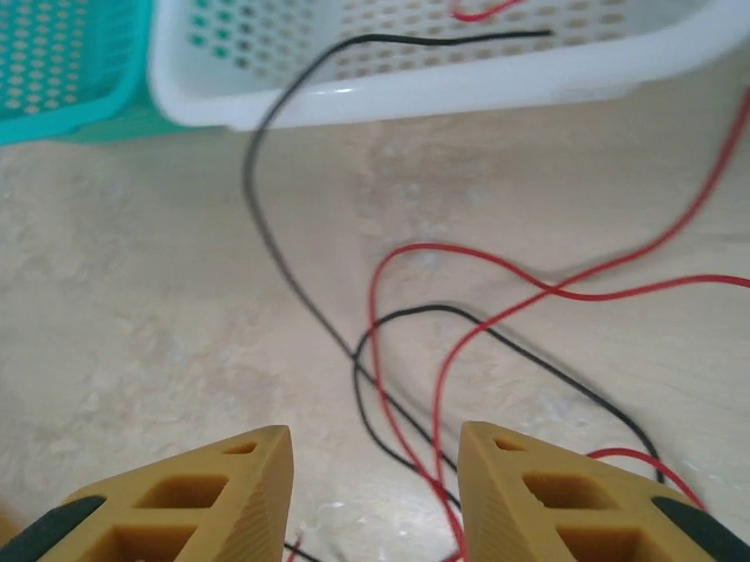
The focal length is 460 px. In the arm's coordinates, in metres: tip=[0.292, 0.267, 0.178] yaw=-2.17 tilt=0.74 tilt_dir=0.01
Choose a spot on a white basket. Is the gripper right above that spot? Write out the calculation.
White basket: at (225, 55)
Where the gripper would land: (525, 377)
Gap right in the image ~ -0.143 m
Gap up in the image ~ 0.180 m
Image right, in the arm's axes = (cos(yaw), sin(yaw)) = (cos(-2.17), sin(-2.17)) = (-0.564, -0.826)
Image up, in the arm's axes = (-sin(yaw), cos(yaw)) = (0.826, -0.564)
Move = gap right * image right + gap up * image up = -0.143 * (-0.564, -0.826) + 0.180 * (0.826, -0.564) = (0.229, 0.017) m
Target = tip + move = (0.292, 0.267) + (0.229, 0.017) = (0.521, 0.284) m
Distance to move = sqrt(0.229**2 + 0.017**2) = 0.230 m
Lined up (within 0.02 m)? 0.230 >= 0.02, so no
